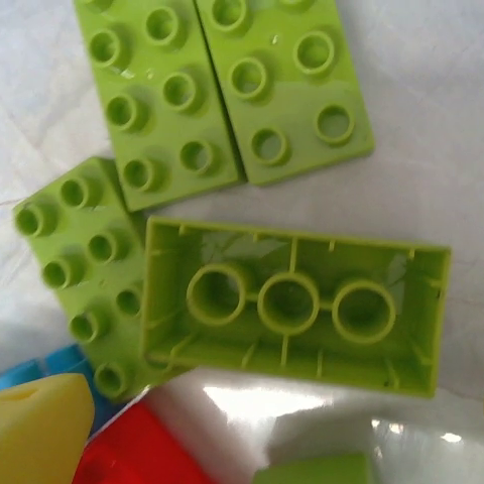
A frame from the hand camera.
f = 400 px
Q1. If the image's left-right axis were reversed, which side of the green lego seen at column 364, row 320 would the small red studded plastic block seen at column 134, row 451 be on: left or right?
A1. Right

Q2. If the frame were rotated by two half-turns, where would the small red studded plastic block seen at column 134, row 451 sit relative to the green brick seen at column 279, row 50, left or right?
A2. Left

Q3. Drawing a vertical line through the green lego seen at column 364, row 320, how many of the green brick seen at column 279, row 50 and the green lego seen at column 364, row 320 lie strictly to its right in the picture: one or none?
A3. None

